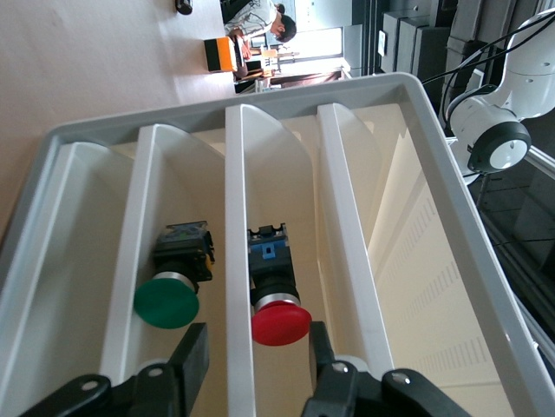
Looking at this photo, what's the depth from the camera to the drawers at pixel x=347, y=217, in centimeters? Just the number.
20
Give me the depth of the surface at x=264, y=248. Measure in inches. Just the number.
9
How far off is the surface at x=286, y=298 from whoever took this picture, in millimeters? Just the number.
193
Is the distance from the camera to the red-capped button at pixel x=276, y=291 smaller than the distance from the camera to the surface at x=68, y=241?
yes
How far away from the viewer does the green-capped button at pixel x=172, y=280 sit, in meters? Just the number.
0.20
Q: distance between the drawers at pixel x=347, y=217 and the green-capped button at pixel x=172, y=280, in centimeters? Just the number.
11
